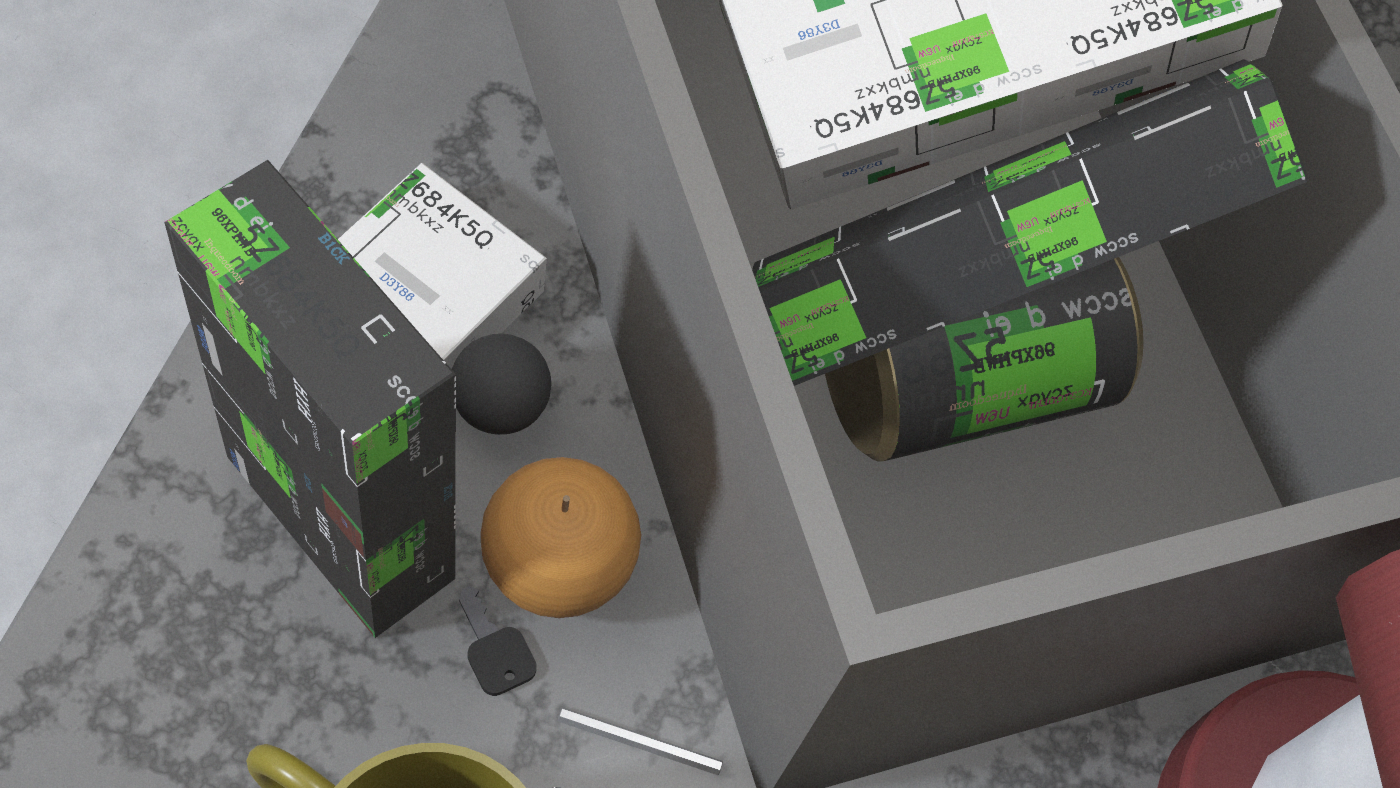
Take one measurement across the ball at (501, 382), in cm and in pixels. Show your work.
Real span: about 3.8 cm
Opposite edges: (497, 334), (507, 433)
Apparent span = sqrt((507 - 497)^2 + (433 - 334)^2) = 100 px
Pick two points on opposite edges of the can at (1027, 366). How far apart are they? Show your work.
Real span: about 12.1 cm
Opposite edges: (849, 437), (1141, 321)
Apparent span = sqrt((1141 - 849)^2 + (437 - 321)^2) = 314 px
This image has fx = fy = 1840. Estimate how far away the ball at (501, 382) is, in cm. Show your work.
Depth = focal length * real span / apparent span = 1840 * 3.8 / 100 = 69.9 cm
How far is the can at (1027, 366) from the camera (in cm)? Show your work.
Depth = focal length * real span / apparent span = 1840 * 12.1 / 314 = 70.9 cm
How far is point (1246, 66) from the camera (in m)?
0.64
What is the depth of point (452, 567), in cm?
69.3
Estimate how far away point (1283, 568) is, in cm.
59.0
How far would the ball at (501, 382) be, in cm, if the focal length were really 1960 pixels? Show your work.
Depth = focal length * real span / apparent span = 1960 * 3.8 / 100 = 74.5 cm
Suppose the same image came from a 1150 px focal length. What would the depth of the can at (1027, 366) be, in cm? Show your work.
Depth = focal length * real span / apparent span = 1150 * 12.1 / 314 = 44.3 cm
